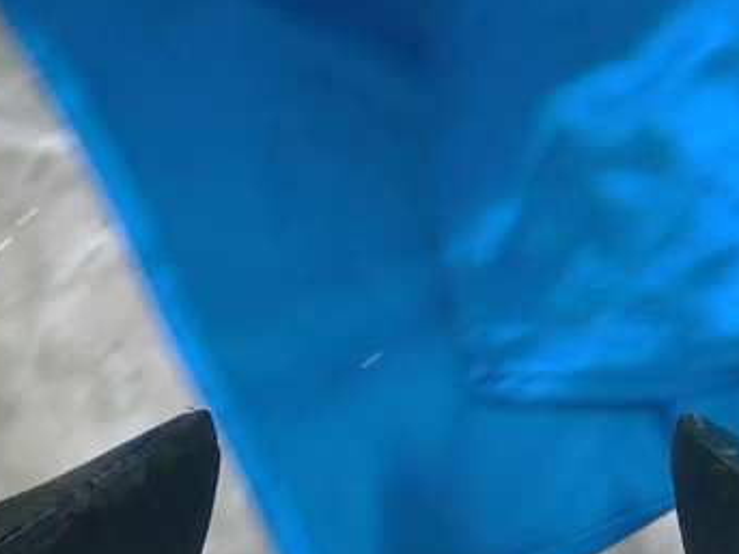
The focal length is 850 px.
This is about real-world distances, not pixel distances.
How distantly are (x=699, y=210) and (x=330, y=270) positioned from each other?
0.311 feet

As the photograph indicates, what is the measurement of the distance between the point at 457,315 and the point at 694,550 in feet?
0.33

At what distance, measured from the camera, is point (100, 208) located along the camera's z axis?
0.24 m

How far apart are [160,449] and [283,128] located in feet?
0.41

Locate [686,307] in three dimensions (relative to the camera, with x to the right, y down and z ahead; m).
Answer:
(0.076, 0.007, 0.196)

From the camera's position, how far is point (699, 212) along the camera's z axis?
196mm

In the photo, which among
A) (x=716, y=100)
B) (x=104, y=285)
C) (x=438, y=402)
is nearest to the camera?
(x=716, y=100)

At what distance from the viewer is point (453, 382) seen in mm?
217

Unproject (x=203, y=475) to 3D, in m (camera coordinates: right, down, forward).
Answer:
(-0.028, 0.034, 0.146)

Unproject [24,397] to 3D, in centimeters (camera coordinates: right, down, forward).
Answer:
(-9.2, 3.3, 23.8)

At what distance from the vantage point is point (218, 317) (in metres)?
0.23

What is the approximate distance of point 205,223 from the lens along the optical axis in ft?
0.77

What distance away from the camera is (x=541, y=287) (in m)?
0.21

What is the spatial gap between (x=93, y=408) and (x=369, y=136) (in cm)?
10.4

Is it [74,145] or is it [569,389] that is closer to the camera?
[569,389]

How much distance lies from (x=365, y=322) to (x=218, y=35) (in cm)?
8.9

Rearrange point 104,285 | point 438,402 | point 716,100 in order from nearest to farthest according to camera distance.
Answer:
point 716,100
point 438,402
point 104,285

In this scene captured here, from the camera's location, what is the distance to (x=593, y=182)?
0.667ft

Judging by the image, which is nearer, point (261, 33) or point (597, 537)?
point (597, 537)

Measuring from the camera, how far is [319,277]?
0.746 ft

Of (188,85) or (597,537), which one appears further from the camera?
(188,85)

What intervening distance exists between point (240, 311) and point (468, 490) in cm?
7.6

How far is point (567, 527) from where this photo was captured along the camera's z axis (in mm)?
207
